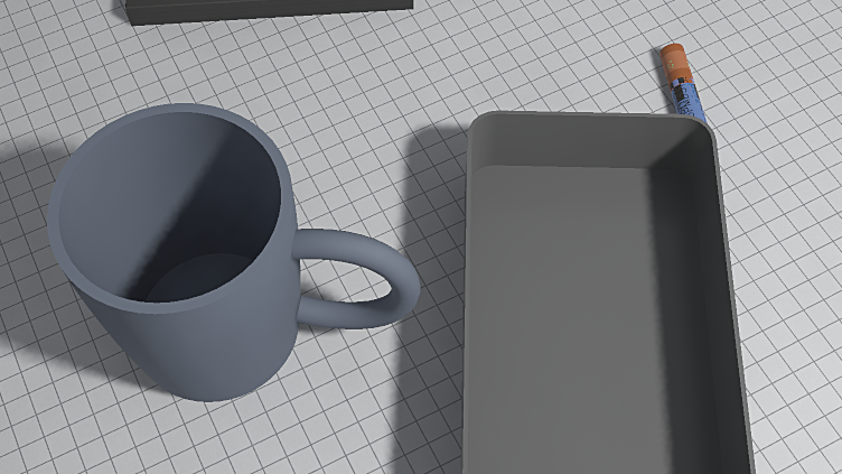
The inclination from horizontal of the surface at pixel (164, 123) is 89 degrees.
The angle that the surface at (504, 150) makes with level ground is 90 degrees.
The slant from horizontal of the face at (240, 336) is 86 degrees.
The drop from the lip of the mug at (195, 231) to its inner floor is 86 mm.
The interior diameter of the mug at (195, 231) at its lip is 70 mm.
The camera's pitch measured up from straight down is 29 degrees.
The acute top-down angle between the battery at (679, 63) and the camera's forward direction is 7 degrees.
